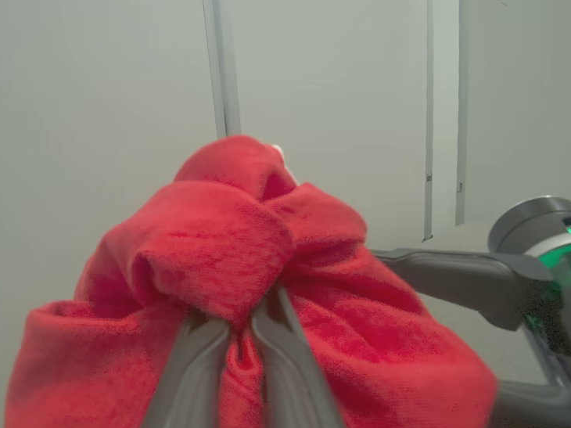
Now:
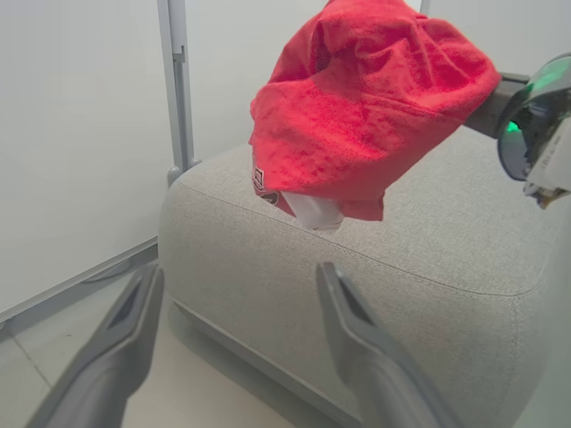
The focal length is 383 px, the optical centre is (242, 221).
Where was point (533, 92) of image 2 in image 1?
moved
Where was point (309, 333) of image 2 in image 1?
out of view
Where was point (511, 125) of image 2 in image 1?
moved
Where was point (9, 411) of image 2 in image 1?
out of view
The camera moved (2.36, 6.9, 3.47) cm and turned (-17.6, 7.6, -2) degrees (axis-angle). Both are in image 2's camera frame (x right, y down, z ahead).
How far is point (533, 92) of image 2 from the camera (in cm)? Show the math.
Same point in image 1: it moved, so can't triangulate
Depth: about 16.1 cm
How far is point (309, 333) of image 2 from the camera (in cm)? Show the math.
Same point in image 1: out of view, so can't triangulate
Depth: about 47.2 cm
